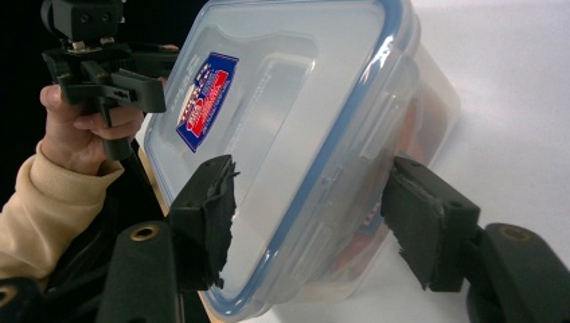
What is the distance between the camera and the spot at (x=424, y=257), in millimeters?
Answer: 73 millimeters
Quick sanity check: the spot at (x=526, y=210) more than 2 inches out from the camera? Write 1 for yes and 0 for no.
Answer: 1
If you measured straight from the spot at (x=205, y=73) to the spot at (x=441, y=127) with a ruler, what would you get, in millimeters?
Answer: 153 millimeters
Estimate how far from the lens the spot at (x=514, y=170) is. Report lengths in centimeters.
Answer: 11.6 centimeters
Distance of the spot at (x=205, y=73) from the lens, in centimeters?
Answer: 20.4 centimeters
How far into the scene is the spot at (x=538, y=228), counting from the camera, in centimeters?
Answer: 10.5 centimeters
